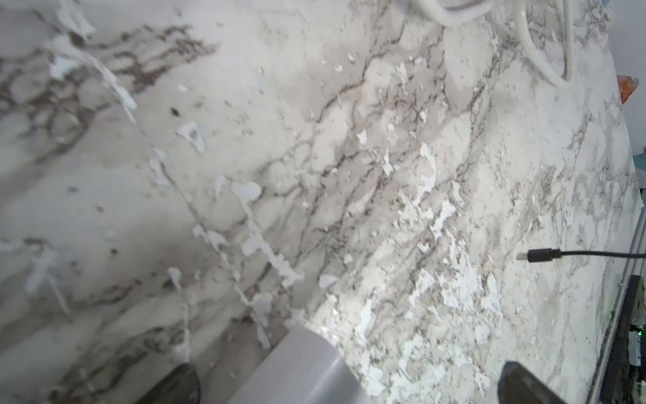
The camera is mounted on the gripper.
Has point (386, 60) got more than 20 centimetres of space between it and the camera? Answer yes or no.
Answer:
No
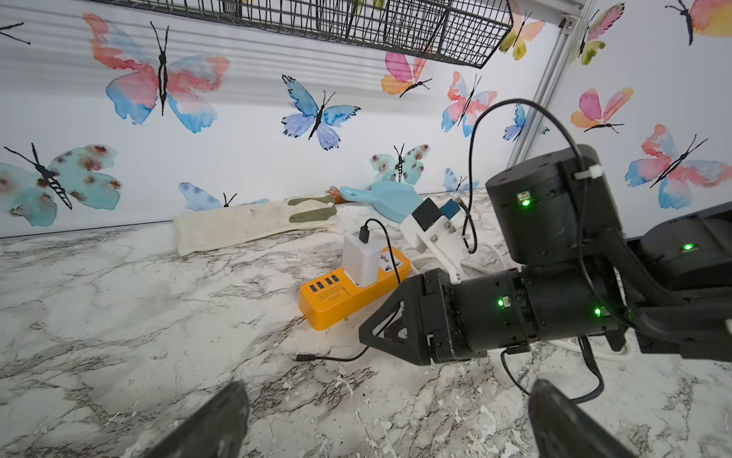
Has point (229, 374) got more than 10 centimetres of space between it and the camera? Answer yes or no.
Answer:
Yes
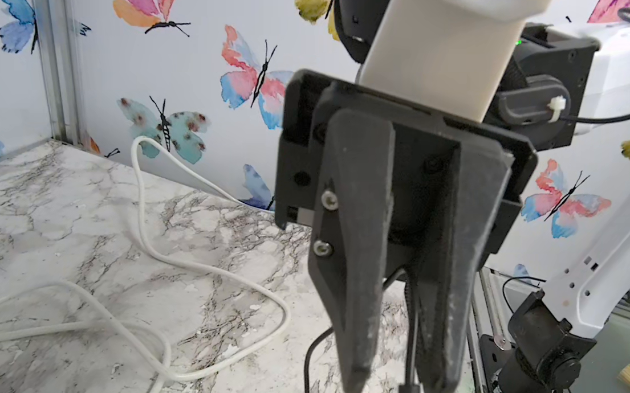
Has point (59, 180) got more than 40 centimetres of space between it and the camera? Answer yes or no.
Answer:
Yes
